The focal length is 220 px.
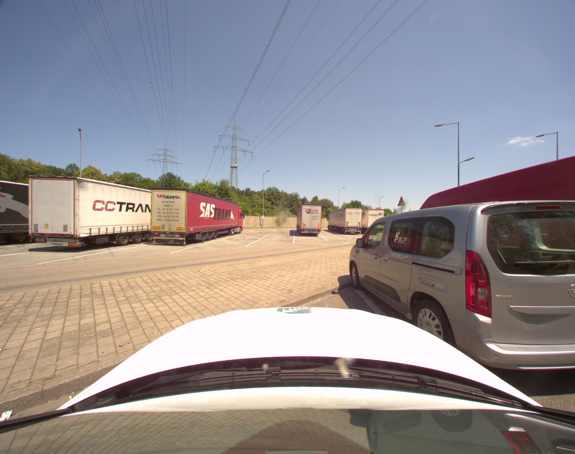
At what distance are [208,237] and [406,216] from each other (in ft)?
60.6

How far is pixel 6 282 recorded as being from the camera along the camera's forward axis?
19.0 ft

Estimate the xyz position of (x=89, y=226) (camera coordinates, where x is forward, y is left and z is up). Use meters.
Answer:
(12.17, 11.41, -0.02)

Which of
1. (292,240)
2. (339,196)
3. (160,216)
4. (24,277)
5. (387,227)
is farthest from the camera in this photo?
(339,196)

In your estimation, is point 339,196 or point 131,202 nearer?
point 131,202

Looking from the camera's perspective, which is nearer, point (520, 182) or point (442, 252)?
point (442, 252)

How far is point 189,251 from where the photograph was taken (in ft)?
43.0

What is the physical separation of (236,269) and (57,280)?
487 cm

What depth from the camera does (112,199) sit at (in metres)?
13.6

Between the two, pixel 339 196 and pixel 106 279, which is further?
pixel 339 196

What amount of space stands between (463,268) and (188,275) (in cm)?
602

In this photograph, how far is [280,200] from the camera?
58219 millimetres

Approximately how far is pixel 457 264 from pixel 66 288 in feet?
23.5

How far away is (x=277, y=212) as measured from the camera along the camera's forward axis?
55.5 meters

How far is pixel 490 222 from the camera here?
2097 mm

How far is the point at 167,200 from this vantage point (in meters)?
15.0

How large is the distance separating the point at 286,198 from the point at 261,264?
53262 mm

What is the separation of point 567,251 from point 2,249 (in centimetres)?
2209

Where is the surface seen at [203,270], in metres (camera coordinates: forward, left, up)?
(6.54, 2.67, -1.35)

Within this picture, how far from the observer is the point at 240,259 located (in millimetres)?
9641

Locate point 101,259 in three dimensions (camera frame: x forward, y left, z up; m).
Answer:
(10.18, 8.98, -1.57)

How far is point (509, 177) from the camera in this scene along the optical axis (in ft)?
13.4

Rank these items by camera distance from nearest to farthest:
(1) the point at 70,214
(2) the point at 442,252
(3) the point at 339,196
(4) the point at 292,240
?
(2) the point at 442,252, (1) the point at 70,214, (4) the point at 292,240, (3) the point at 339,196
